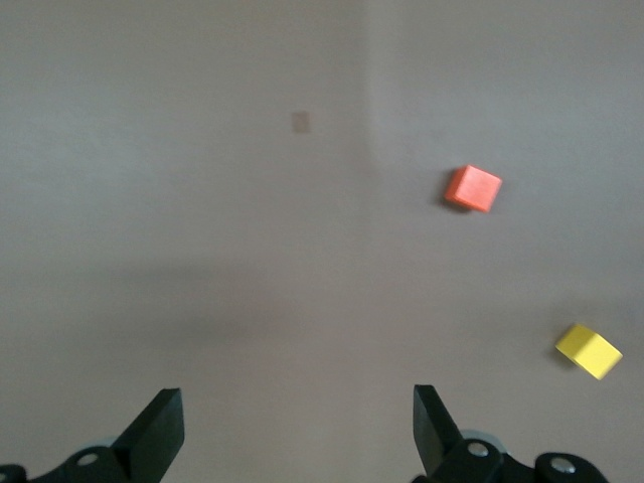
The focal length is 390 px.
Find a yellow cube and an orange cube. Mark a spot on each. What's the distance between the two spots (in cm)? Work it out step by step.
Yellow cube: pixel (588, 351), depth ≈ 55.6 cm
Orange cube: pixel (473, 187), depth ≈ 52.5 cm
Gap across the image ≈ 29.2 cm
Depth gap = 55.6 - 52.5 = 3.1 cm
Distance = √(gap across the image² + depth gap²) = √(29.2² + 3.1²) = 29.4 cm
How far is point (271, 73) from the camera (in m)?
0.546
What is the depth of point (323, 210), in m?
0.572
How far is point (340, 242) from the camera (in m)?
0.579
